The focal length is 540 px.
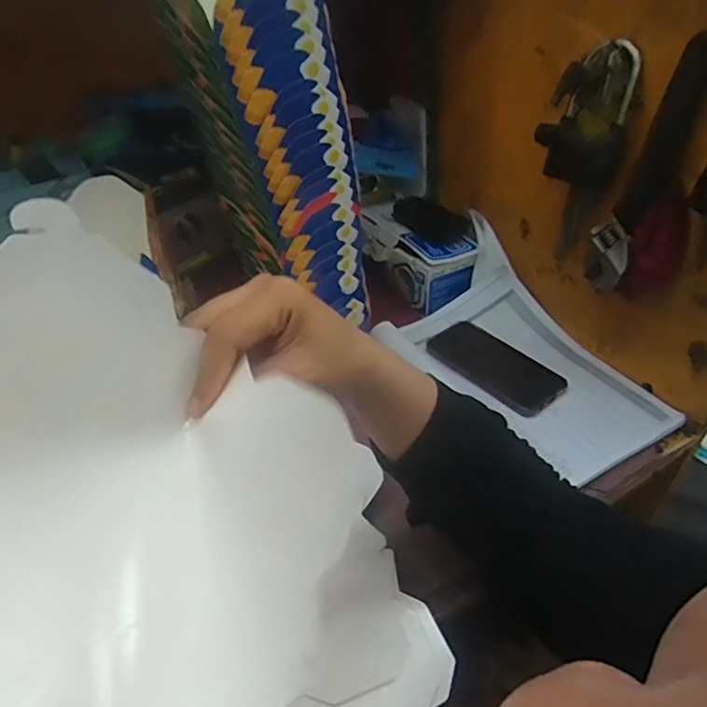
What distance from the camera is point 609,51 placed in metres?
0.504

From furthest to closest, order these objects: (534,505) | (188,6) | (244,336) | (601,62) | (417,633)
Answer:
(601,62) > (534,505) > (417,633) > (188,6) > (244,336)

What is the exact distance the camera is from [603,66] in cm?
51.2

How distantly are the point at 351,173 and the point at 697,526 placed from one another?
3.822 feet

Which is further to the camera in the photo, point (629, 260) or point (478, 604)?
point (629, 260)

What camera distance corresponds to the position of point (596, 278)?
0.602m

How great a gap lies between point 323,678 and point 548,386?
39.6 cm

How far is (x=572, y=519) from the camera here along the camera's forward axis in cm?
46.1

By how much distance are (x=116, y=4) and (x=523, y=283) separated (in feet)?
1.988

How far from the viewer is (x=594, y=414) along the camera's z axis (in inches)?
23.34

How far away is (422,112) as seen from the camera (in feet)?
2.533

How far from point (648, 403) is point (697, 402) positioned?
50 mm

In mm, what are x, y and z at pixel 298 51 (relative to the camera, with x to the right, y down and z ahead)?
(-42, -231, 418)

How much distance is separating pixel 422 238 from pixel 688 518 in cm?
95.0

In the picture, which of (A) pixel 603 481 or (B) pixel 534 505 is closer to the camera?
(B) pixel 534 505

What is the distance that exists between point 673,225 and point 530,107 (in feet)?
0.707

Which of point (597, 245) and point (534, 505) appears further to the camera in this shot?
point (597, 245)

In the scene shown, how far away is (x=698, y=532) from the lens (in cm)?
119.2

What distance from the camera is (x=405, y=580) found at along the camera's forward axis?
0.485 meters

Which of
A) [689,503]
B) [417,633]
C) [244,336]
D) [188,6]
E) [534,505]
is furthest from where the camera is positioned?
[689,503]

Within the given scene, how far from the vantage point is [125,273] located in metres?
0.261

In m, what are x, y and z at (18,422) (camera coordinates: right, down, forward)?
(-0.159, 0.033, 0.259)

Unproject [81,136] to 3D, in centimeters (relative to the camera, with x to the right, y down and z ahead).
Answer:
(-37.1, -29.6, 74.4)
